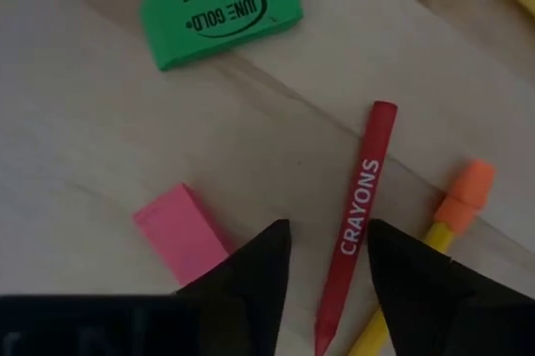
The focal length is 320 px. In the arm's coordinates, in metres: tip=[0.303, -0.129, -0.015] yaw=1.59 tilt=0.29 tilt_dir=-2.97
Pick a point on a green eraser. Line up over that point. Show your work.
Green eraser: pixel (221, 24)
Going straight down, the gripper lands at: (334, 236)
Offset right in the image ≈ -0.035 m
Offset up in the image ≈ 0.068 m
Image right, in the arm's axes = (cos(yaw), sin(yaw)) = (cos(1.59), sin(1.59)) = (-0.019, 1.000)
Image up, in the arm's axes = (-sin(yaw), cos(yaw)) = (-1.000, -0.019)
Move = offset right × image right + offset up × image up = -0.035 × (-0.019, 1.000) + 0.068 × (-1.000, -0.019) = (-0.067, -0.036) m
Goal = tip + move = (0.303, -0.129) + (-0.067, -0.036) = (0.236, -0.165) m
Distance to move = √((-0.067)² + (-0.036)²) = 0.076 m
Lined up to begin with (within 0.02 m)? 0.076 ≥ 0.02, so no
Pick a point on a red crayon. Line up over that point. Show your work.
Red crayon: pixel (358, 222)
Going straight down, the gripper lands at: (334, 236)
Offset right in the image ≈ 0.007 m
Offset up in the image ≈ 0.006 m
Image right, in the arm's axes = (cos(yaw), sin(yaw)) = (cos(1.59), sin(1.59)) = (-0.019, 1.000)
Image up, in the arm's axes = (-sin(yaw), cos(yaw)) = (-1.000, -0.019)
Move = offset right × image right + offset up × image up = 0.007 × (-0.019, 1.000) + 0.006 × (-1.000, -0.019) = (-0.006, 0.007) m
Goal = tip + move = (0.303, -0.129) + (-0.006, 0.007) = (0.297, -0.122) m
Distance to move = √((-0.006)² + 0.007²) = 0.009 m
Lined up to begin with (within 0.02 m)? 0.009 < 0.02, so yes
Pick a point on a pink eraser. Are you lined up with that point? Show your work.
Pink eraser: pixel (180, 232)
Going straight down, the gripper lands at: (334, 236)
Offset right in the image ≈ -0.049 m
Offset up in the image ≈ 0.003 m
Image right, in the arm's axes = (cos(yaw), sin(yaw)) = (cos(1.59), sin(1.59)) = (-0.019, 1.000)
Image up, in the arm's axes = (-sin(yaw), cos(yaw)) = (-1.000, -0.019)
Move = offset right × image right + offset up × image up = -0.049 × (-0.019, 1.000) + 0.003 × (-1.000, -0.019) = (-0.002, -0.049) m
Goal = tip + move = (0.303, -0.129) + (-0.002, -0.049) = (0.301, -0.178) m
Distance to move = √((-0.002)² + (-0.049)²) = 0.049 m
Lined up (within 0.02 m)? 0.049 ≥ 0.02, so no
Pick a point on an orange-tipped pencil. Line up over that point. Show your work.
Orange-tipped pencil: pixel (444, 222)
Going straight down, the gripper lands at: (334, 236)
Offset right in the image ≈ 0.035 m
Offset up in the image ≈ 0.006 m
Image right, in the arm's axes = (cos(yaw), sin(yaw)) = (cos(1.59), sin(1.59)) = (-0.019, 1.000)
Image up, in the arm's axes = (-sin(yaw), cos(yaw)) = (-1.000, -0.019)
Move = offset right × image right + offset up × image up = 0.035 × (-0.019, 1.000) + 0.006 × (-1.000, -0.019) = (-0.007, 0.035) m
Goal = tip + move = (0.303, -0.129) + (-0.007, 0.035) = (0.296, -0.094) m
Distance to move = √((-0.007)² + 0.035²) = 0.036 m
Lined up to begin with (within 0.02 m)? 0.036 ≥ 0.02, so no
